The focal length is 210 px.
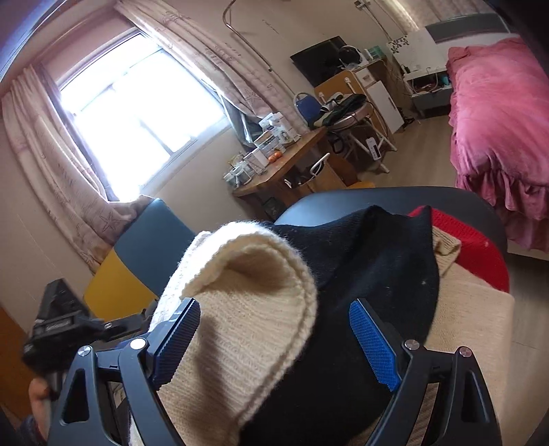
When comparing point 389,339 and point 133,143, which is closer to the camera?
point 389,339

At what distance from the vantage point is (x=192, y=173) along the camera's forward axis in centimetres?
127.0

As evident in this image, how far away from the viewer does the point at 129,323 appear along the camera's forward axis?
145 mm

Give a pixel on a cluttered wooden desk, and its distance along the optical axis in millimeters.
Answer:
(285, 161), 1001 millimeters

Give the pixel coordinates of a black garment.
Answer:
(374, 261)

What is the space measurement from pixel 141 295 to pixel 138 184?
29.15 inches

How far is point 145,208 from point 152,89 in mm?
976

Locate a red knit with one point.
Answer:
(467, 240)

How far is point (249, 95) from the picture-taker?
116.8 cm

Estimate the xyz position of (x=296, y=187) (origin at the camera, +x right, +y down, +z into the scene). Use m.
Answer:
(0.114, -0.267, 1.046)

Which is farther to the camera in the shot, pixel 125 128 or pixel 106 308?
pixel 125 128

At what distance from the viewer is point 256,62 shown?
1.145 meters

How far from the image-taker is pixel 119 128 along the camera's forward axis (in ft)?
3.324

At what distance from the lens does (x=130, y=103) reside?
1.011 metres

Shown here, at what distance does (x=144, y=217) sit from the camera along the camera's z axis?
3.158 ft

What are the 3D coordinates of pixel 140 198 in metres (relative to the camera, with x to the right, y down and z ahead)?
(-0.727, -0.223, 0.960)

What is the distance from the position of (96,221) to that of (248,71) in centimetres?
133.7

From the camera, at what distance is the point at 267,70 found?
124.7 cm

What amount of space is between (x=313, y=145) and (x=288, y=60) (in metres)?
1.188
